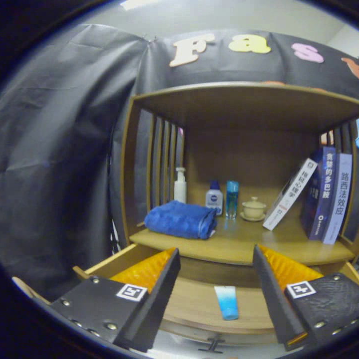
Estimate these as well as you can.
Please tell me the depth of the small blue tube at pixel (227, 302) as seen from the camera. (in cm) 22.9 cm
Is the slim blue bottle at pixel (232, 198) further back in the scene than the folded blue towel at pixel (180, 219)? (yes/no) yes
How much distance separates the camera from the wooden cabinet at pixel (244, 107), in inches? 14.2 in
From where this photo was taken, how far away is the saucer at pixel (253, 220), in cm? 45.9 cm
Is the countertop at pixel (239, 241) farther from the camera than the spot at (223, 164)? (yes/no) no
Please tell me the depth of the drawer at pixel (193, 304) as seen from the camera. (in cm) 23.6 cm
